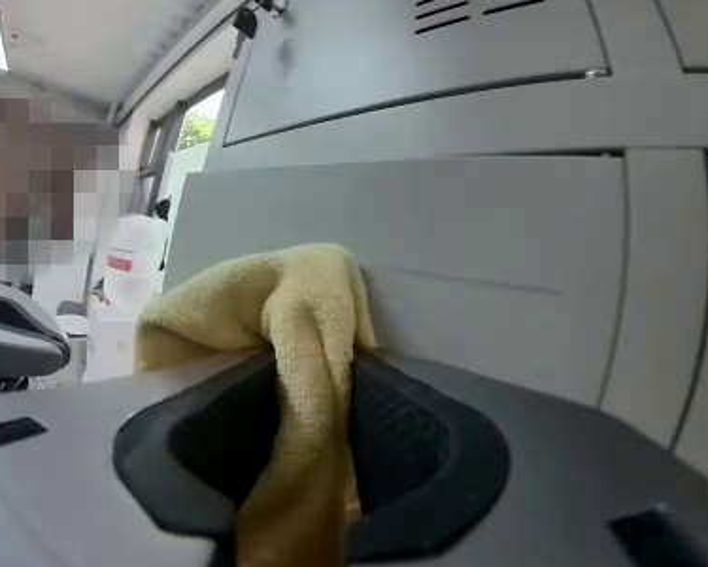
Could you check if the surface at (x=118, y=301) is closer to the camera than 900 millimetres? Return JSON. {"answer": false}
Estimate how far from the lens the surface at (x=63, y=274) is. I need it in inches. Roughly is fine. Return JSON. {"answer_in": 92}
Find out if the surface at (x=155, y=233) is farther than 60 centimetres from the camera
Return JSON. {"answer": true}
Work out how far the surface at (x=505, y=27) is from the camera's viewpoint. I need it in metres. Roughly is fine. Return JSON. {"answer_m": 0.09}
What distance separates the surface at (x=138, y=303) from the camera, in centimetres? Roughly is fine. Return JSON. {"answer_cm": 124}
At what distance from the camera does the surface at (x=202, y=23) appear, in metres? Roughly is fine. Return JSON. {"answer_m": 1.21}
